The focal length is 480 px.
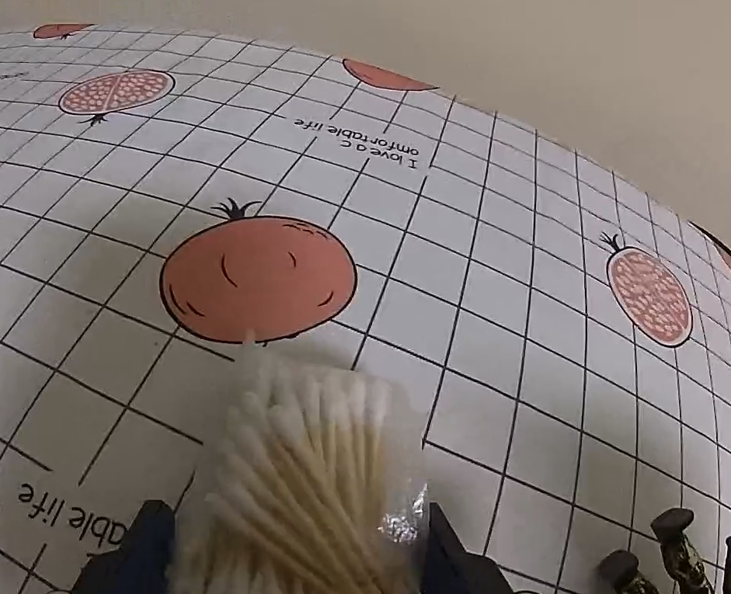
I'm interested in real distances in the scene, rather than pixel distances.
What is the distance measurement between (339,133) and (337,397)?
169 millimetres

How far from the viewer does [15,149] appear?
0.20m

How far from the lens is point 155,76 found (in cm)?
25.8

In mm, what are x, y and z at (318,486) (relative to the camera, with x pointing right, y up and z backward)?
(-9, -40, -96)

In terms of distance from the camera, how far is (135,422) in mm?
125

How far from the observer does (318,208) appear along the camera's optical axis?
198mm

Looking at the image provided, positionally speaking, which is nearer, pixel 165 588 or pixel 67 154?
pixel 165 588

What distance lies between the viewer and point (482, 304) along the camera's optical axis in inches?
7.24

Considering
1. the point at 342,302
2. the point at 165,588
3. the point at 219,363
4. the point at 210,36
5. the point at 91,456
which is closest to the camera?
the point at 165,588

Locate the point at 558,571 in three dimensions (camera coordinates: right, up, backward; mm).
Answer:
(64, -81, -123)

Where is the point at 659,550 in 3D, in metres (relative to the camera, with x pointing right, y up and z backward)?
(0.115, -0.084, -0.135)

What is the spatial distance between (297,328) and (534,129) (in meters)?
0.24

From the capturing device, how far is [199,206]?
186 millimetres

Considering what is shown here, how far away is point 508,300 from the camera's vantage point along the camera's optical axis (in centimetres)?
18.9

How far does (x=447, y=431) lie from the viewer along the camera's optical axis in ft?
0.48

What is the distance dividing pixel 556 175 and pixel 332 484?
0.785 feet

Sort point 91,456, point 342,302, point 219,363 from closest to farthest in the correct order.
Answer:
1. point 91,456
2. point 219,363
3. point 342,302

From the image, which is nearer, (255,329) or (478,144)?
(255,329)

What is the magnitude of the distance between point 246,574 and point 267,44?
331 millimetres

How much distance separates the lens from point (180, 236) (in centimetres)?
17.4

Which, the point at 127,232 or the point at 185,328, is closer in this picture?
the point at 185,328

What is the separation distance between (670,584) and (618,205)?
217 millimetres
